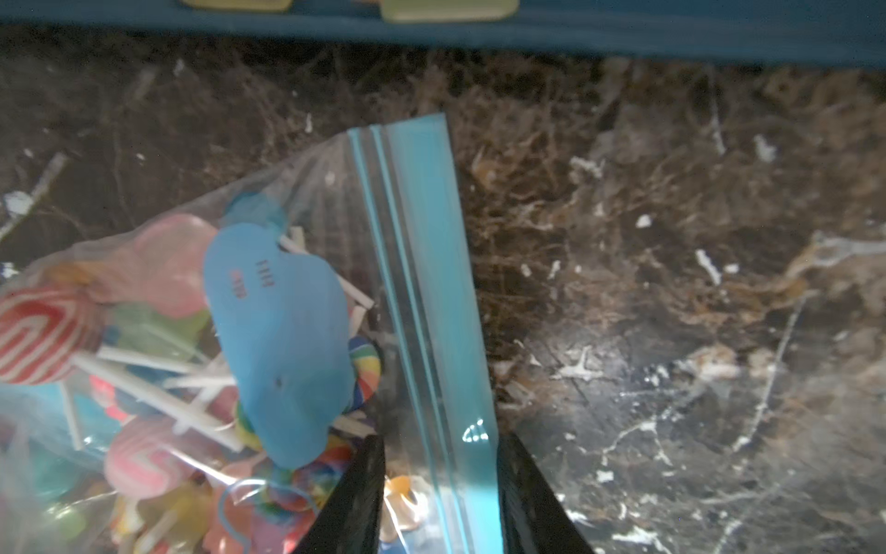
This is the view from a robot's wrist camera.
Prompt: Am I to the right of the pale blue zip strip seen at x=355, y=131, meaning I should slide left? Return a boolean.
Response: True

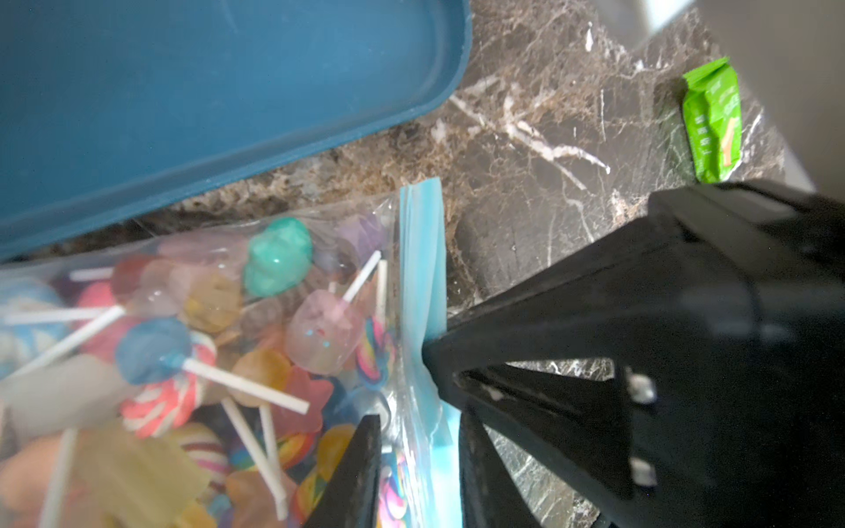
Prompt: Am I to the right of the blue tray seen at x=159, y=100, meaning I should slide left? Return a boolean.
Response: True

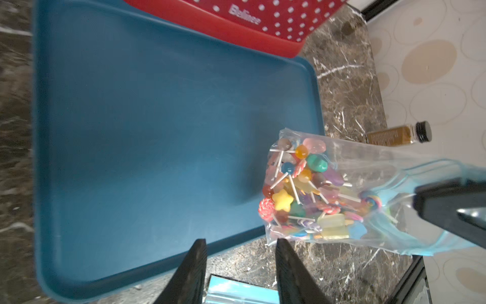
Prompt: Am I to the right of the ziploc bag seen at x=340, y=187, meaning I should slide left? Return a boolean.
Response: False

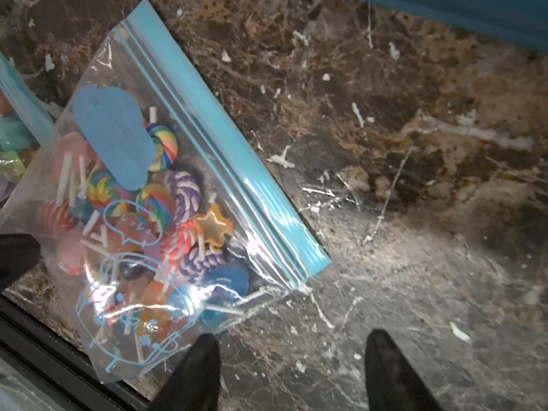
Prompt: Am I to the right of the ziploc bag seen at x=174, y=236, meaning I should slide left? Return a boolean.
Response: True

